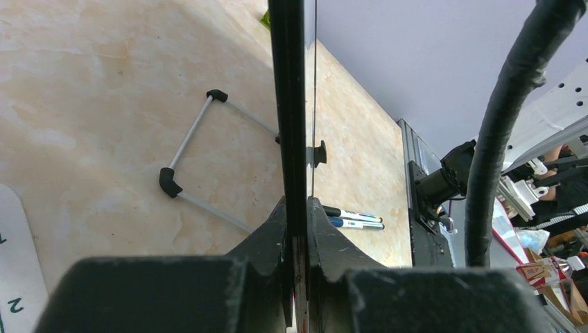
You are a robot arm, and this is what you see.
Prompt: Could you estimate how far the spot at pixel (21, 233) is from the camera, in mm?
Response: 162 mm

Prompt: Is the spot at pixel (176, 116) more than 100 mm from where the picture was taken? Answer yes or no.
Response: Yes

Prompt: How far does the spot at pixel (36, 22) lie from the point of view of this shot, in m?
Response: 0.235 m

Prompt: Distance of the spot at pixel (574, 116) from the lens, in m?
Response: 0.427 m

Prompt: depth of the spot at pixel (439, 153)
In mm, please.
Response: 909 mm

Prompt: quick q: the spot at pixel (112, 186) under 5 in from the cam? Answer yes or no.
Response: No

